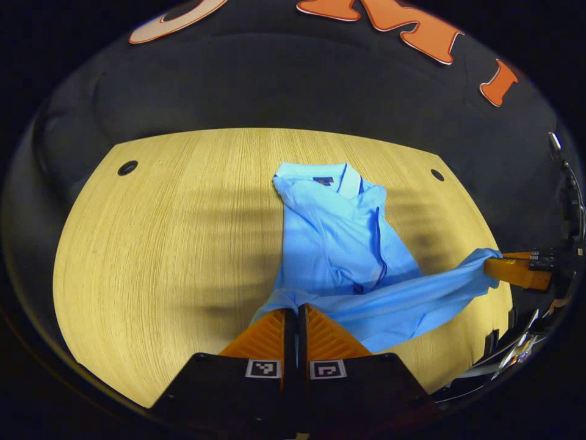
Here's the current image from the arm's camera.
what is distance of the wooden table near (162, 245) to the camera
Around 10.0 inches.

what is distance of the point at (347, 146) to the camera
Around 19.1 inches.

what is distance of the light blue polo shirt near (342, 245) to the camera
Around 11.1 inches.

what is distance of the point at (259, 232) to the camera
Around 11.4 inches.

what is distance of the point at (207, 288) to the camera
Around 8.8 inches.

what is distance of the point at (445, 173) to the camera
Around 20.3 inches.

